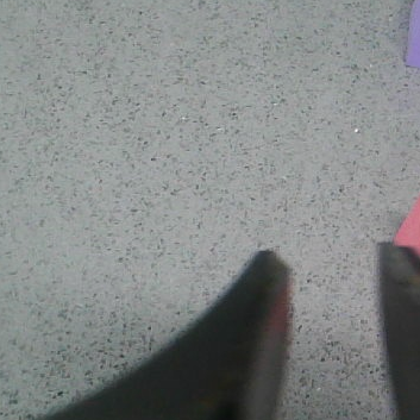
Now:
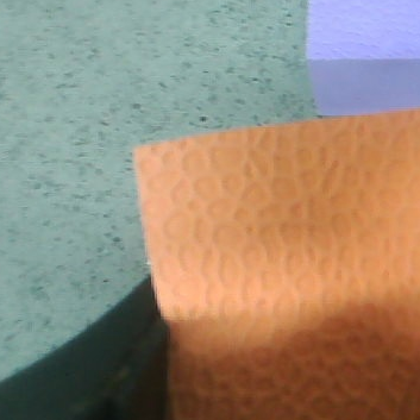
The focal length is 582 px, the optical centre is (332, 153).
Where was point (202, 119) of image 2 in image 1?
[337, 52]
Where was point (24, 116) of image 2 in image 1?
[230, 28]
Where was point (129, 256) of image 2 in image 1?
[289, 108]
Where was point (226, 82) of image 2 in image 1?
[352, 37]
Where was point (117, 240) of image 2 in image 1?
[282, 99]
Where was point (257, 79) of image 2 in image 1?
[371, 40]
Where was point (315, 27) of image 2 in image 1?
out of view
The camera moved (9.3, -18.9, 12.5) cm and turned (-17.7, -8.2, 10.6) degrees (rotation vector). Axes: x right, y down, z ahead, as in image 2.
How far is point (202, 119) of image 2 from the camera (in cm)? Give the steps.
Match in image 1: (337, 52)
Lens distortion: small
Without the rotation = (337, 52) rotated by (17.7, 8.2, -10.6) degrees = (387, -159)
Disparity in y = -159 - 119 = -278 px
Pixels from centre = -159 - 153 = -312 px
Depth = (focal length * move down - pixels from centre * move ahead) / disparity = (582 * (-18.9) - (-312) * 12.5) / (-278) = (-10999.8 - (-3900)) / (-278) = -7099.8 / (-278) = 25.5 cm
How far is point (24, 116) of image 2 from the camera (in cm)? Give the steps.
Match in image 1: (230, 28)
Lens distortion: small
Without the rotation = (230, 28) rotated by (17.7, 8.2, -10.6) degrees = (266, -159)
Disparity in y = -159 - 116 = -275 px
Pixels from centre = -159 - 153 = -312 px
Depth = (focal length * move down - pixels from centre * move ahead) / disparity = (582 * (-18.9) - (-312) * 12.5) / (-275) = (-10999.8 - (-3900)) / (-275) = -7099.8 / (-275) = 25.8 cm
